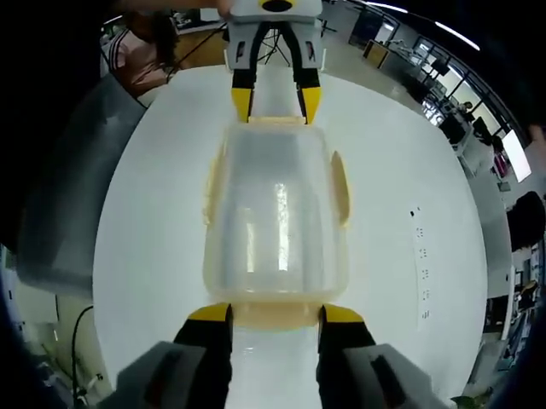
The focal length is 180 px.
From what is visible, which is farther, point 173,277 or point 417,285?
point 417,285

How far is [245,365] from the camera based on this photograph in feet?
0.567

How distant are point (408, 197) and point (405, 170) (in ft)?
0.252

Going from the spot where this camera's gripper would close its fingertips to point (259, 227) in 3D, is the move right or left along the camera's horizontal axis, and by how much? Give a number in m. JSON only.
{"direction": "left", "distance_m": 0.027}

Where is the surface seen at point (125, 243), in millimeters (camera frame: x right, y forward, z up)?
(-223, 200, -37)

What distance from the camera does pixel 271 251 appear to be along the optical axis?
182mm

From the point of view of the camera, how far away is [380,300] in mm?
224

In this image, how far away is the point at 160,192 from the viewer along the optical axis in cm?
23.5

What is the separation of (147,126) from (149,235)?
0.823 ft

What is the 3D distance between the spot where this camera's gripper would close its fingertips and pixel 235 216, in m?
0.099

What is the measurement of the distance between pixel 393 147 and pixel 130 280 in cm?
59.3

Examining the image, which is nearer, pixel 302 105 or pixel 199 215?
pixel 302 105

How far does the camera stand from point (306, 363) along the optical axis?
0.183 m

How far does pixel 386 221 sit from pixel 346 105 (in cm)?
32.8

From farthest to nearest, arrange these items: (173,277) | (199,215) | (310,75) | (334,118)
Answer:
(334,118) → (199,215) → (173,277) → (310,75)

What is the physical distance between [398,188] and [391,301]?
0.223 meters

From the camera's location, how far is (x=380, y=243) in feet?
0.841

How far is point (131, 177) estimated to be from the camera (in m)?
0.235

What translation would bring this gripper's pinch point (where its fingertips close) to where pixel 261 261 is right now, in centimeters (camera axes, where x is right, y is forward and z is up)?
(-2.5, 5.2, 1.2)

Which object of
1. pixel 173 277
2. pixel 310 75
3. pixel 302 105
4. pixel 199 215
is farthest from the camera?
pixel 199 215

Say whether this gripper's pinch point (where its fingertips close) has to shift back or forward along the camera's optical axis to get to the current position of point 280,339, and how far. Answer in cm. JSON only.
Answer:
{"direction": "forward", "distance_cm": 6.5}

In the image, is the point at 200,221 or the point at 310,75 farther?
the point at 200,221

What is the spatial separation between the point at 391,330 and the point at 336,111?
18.61 inches

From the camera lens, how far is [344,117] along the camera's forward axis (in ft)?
1.169

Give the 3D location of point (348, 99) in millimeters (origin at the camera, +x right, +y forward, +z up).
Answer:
(211, 399, 341)

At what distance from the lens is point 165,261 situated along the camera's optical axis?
20.4 cm

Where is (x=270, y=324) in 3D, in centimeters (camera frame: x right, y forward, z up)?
(-0.3, 10.9, -7.3)
